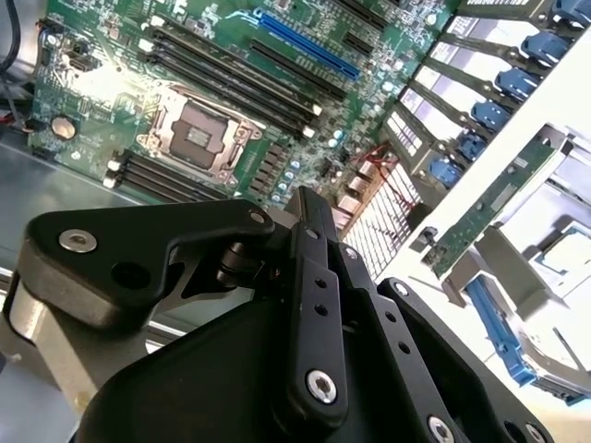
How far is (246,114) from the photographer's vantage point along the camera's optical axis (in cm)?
32.7

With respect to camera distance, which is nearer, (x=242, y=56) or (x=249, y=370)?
(x=249, y=370)

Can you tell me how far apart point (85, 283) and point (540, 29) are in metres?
0.242

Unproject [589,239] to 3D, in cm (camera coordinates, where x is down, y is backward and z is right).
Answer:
(2.1, -39.8, 32.5)

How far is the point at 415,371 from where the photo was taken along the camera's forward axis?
0.075 meters

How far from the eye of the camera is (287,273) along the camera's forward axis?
0.317 ft

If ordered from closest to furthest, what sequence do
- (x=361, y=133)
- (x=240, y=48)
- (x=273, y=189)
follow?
1. (x=240, y=48)
2. (x=361, y=133)
3. (x=273, y=189)

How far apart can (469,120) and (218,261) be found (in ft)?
0.607

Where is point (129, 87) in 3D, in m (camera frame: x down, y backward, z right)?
(-0.117, -0.317, -0.144)

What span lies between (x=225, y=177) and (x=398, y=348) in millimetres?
299

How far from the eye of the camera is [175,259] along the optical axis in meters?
0.088

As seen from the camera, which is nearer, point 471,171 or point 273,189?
point 471,171

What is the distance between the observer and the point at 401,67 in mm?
308

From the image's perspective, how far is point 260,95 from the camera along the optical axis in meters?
0.318

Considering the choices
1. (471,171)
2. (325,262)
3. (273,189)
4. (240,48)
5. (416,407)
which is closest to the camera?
(416,407)

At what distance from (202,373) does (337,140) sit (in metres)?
0.300

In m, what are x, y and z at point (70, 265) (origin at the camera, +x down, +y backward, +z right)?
(0.008, -0.064, -0.040)

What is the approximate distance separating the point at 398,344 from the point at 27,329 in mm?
76

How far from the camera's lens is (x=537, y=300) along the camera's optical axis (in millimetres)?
293

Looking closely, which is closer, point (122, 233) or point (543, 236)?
point (122, 233)

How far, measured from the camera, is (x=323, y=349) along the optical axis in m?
0.070

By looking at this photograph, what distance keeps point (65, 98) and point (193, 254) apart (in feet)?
1.030

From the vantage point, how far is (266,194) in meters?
0.369
